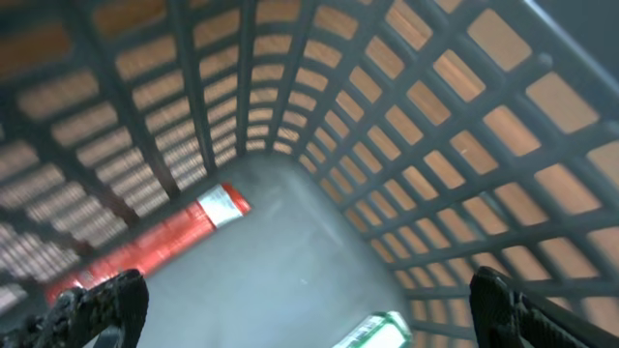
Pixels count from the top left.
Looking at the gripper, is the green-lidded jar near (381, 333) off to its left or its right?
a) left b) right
b
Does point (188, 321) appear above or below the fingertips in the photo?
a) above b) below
b
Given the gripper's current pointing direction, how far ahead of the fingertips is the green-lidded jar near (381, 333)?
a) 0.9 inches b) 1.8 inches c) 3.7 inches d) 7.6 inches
c
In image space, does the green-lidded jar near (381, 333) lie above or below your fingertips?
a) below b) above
a
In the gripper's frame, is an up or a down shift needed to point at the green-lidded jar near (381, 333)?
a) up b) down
b
